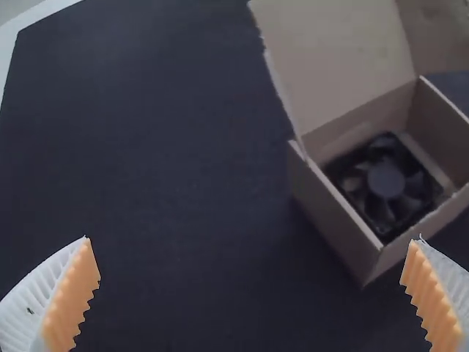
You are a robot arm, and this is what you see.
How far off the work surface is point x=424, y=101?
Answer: 6.6cm
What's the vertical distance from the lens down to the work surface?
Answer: 36.2cm
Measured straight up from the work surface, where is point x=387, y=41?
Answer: 13.2cm
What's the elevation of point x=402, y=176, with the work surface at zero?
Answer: 3.4cm
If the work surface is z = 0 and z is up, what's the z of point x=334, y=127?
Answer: 6.2cm
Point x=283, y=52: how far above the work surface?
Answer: 15.0cm
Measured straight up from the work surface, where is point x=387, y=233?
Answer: 2.2cm
